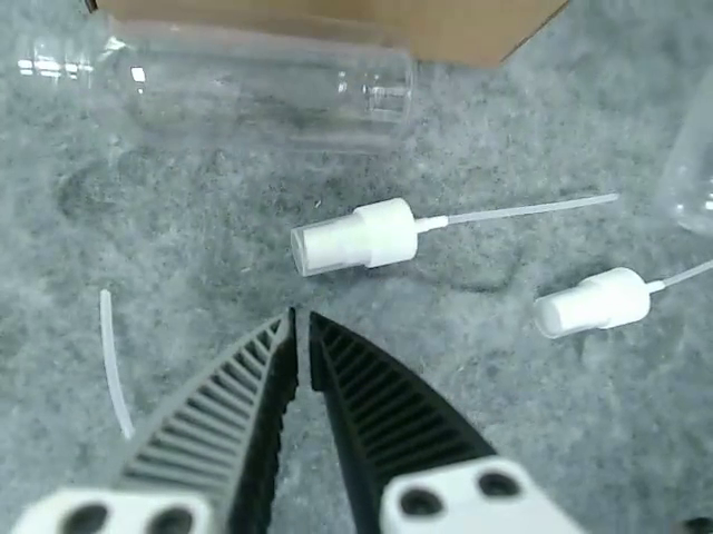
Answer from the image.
As for the worktop at (579, 446) and the spot at (52, 198), the farther away is the worktop at (579, 446).
As for the spot at (397, 221) and the spot at (538, 118), the farther away is the spot at (538, 118).
From the look of it, the spot at (231, 263) is 16.4 cm from the camera.
The image puts the spot at (236, 229) at a depth of 16.5 cm.
The spot at (72, 145) appears at a camera distance of 15.7 cm.
Measured from the camera, the spot at (70, 176) is 15.6 cm away.
